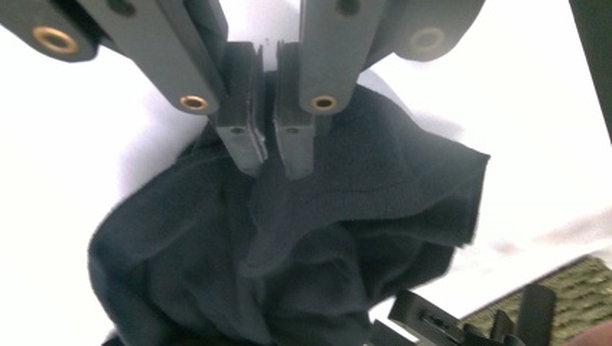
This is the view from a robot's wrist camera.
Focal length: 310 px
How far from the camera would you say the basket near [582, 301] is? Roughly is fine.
It's about 30 centimeters away.
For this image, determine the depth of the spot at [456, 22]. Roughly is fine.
I'd say 5 centimeters.
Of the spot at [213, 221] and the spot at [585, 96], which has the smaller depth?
It's the spot at [213, 221].
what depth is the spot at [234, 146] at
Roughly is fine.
Looks like 9 centimeters.
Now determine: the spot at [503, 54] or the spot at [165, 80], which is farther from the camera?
Looks like the spot at [503, 54].
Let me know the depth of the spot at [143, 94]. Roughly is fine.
About 15 centimeters from the camera.
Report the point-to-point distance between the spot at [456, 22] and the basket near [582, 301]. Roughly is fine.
Roughly 37 centimeters in a straight line.
